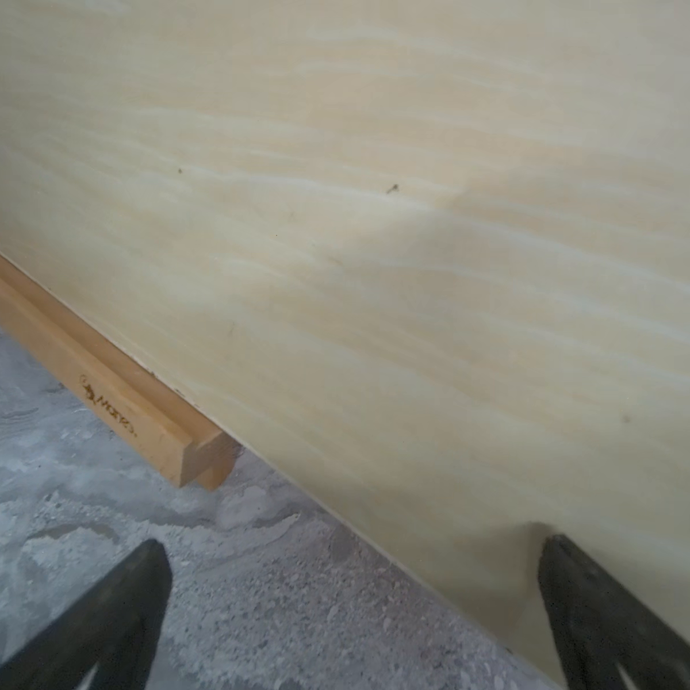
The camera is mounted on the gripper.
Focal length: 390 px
Q: How far laterally do the gripper fingers have to travel to be aligned with the board at pixel column 519, row 257 in meters? No need to be exact. Positive means right.
A: 0.03
Q: The board at pixel column 519, row 257: how far above or below the gripper axis, as the wrist camera sees it in meters? No need to be exact. Positive means down.
A: -0.07
